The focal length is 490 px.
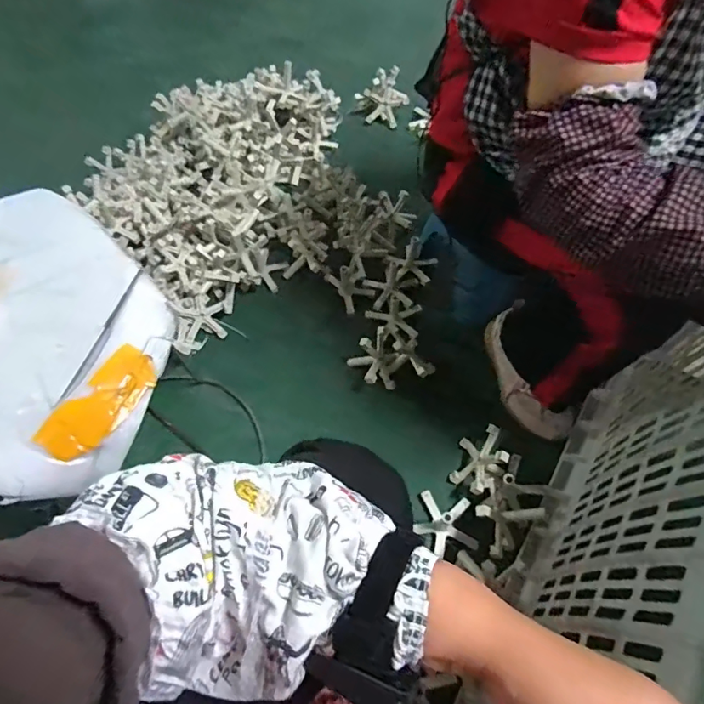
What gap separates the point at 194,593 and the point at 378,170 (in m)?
1.071

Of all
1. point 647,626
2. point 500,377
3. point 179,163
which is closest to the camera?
point 647,626

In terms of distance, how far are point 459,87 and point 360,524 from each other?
22.51 inches

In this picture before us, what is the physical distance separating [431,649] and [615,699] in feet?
0.294

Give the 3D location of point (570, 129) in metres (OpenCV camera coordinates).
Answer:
(0.191, -0.194, 0.430)

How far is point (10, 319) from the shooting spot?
0.439 meters

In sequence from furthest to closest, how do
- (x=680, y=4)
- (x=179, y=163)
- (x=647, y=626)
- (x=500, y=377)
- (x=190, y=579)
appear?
(x=179, y=163) → (x=500, y=377) → (x=680, y=4) → (x=647, y=626) → (x=190, y=579)

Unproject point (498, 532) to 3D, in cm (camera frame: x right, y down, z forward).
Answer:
(20.9, 25.8, 70.2)

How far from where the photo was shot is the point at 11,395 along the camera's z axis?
0.407 m

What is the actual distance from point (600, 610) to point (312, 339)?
640 mm

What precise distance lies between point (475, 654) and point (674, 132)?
0.672 metres

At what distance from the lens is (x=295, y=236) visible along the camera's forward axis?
39.32 inches

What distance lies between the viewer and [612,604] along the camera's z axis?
45.1cm

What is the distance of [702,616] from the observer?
343 millimetres

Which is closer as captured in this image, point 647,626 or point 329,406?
point 647,626

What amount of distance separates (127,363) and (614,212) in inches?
17.31

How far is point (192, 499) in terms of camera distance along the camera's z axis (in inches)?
11.55

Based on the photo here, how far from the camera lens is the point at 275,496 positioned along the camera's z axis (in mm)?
306

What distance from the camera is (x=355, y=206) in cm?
100.0

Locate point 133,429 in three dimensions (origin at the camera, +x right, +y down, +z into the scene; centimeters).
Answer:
(-18.3, 6.5, 41.2)

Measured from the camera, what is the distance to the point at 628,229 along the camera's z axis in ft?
1.391

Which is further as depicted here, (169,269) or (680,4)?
(169,269)
